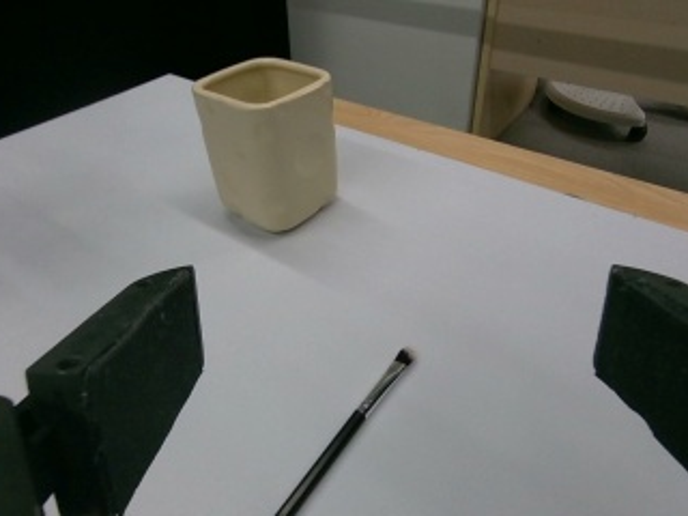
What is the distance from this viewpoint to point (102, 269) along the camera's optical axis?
1.149 ft

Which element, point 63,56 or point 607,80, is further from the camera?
point 607,80

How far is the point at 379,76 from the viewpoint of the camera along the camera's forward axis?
160.8 centimetres

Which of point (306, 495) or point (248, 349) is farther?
point (248, 349)

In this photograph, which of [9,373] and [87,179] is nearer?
[9,373]

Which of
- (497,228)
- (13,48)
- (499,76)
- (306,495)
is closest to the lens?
(306,495)

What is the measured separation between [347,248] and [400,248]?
0.041m

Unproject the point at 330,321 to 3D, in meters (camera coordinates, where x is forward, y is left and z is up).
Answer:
(0.302, 0.009, -0.041)

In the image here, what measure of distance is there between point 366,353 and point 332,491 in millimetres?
83

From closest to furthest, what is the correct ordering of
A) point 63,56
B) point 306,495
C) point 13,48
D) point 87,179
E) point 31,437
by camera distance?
point 31,437
point 306,495
point 87,179
point 13,48
point 63,56

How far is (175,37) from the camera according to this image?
1208 millimetres

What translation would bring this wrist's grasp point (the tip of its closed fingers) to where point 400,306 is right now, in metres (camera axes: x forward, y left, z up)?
(0.197, -0.026, -0.024)

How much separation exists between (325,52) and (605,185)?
142.2cm

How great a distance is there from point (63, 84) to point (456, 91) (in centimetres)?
109.8

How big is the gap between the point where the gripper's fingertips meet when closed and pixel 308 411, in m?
0.163

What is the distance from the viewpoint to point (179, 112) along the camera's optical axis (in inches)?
22.14

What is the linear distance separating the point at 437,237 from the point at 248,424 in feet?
0.648

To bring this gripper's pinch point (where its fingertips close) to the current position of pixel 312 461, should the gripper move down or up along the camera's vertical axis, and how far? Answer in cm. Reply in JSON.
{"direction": "down", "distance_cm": 9.3}

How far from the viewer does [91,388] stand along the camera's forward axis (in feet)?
0.202

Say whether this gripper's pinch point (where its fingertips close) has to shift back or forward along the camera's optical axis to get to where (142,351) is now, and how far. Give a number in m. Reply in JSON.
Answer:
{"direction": "back", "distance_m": 0.037}

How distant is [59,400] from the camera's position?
6.1cm

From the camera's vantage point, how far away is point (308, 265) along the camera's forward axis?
34.4 centimetres

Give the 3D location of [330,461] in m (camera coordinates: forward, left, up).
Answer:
(0.231, 0.007, -0.101)

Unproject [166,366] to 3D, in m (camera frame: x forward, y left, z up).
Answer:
(0.082, 0.031, -0.019)

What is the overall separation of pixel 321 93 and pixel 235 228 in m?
0.129

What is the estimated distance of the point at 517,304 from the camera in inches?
12.03

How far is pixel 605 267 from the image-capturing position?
0.327 m
